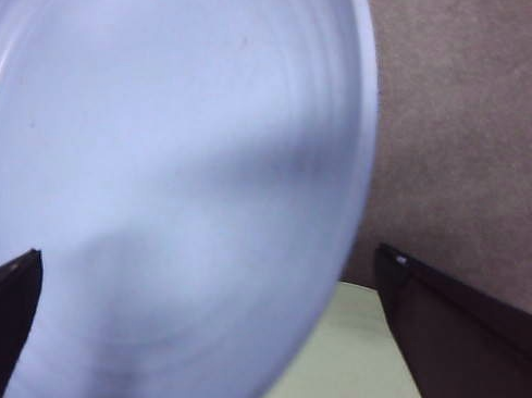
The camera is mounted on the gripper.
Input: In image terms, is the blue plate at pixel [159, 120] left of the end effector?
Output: Yep
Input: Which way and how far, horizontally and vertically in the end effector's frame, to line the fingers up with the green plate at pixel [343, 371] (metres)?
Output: You'd move 0.08 m right and 0.16 m down.
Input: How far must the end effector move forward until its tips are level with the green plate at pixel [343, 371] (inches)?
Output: I'd say 5 in.
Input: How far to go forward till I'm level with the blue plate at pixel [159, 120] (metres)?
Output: 0.07 m more.
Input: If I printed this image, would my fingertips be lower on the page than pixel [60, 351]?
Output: Nope.
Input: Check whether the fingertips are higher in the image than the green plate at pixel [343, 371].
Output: Yep.
